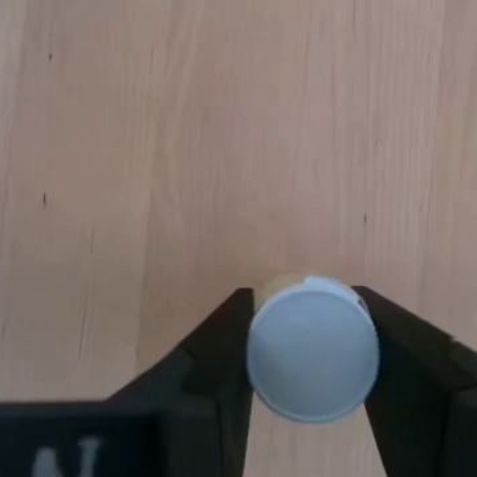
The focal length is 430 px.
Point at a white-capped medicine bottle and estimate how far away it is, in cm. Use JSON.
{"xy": [310, 357], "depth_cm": 8.2}
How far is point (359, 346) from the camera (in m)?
0.08
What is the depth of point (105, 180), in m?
0.14
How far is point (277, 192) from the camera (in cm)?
14.5
